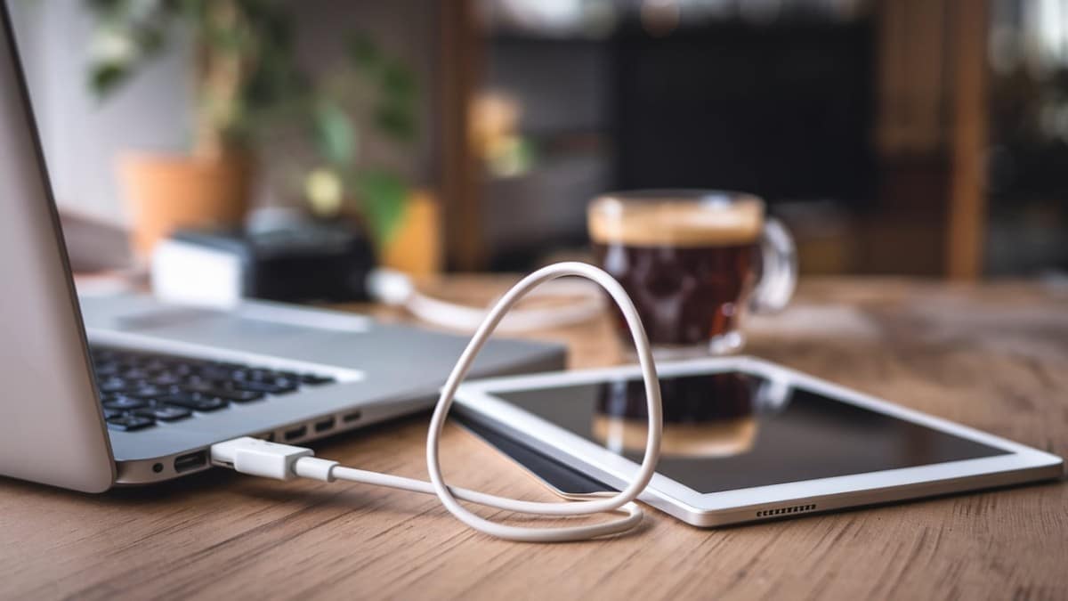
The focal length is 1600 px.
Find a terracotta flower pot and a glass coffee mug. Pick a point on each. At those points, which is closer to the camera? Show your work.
Terracotta flower pot: at (182, 193), depth ≈ 179.4 cm
Glass coffee mug: at (692, 263), depth ≈ 87.8 cm
Comparison: 87.8 < 179.4
Answer: glass coffee mug
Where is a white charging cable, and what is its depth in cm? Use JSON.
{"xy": [449, 496], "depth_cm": 58.0}
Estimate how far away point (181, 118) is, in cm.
233.8
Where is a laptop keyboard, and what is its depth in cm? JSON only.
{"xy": [182, 386], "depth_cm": 69.6}
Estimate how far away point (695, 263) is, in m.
0.878
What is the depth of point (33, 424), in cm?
57.8
